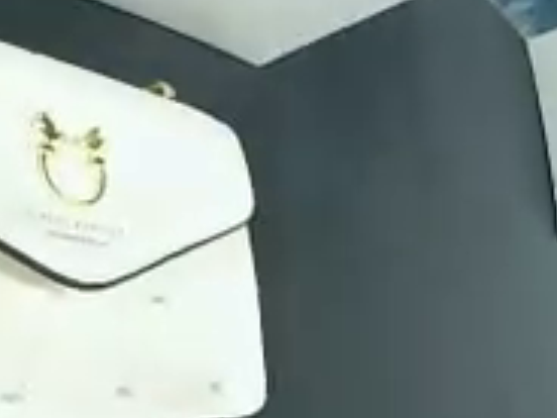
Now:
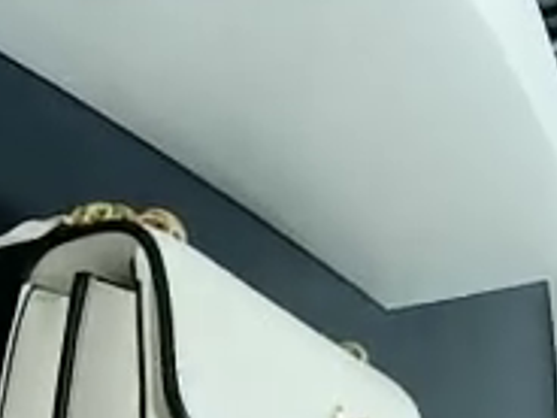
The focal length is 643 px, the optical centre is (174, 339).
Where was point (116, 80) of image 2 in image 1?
out of view
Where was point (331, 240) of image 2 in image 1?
out of view
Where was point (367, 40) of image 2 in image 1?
out of view
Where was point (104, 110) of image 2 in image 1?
out of view
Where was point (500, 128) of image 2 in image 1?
out of view
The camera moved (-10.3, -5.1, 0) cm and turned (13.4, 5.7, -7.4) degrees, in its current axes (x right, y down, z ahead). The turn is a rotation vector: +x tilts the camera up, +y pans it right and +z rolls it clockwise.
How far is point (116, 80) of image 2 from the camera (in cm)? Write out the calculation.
In image 1: out of view, so can't triangulate
Estimated depth ≈ 22.4 cm
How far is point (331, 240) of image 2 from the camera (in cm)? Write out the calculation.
In image 1: out of view, so can't triangulate
Estimated depth ≈ 31.8 cm
